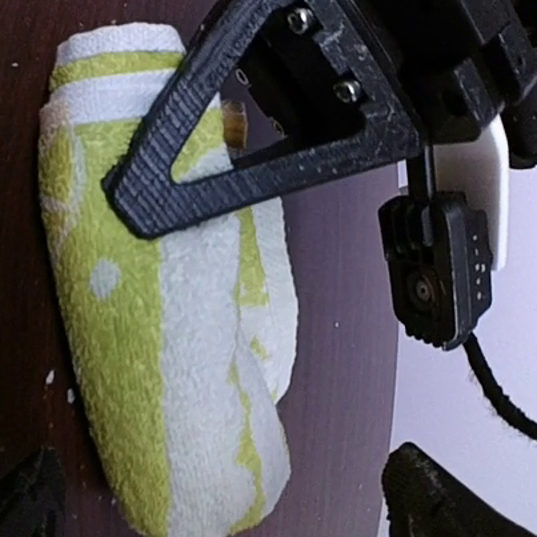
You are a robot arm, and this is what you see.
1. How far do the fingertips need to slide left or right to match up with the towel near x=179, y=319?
left: 1.1 centimetres
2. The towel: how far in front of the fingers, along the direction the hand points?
approx. 2.3 centimetres
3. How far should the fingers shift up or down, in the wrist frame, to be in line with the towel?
up: 2.8 centimetres
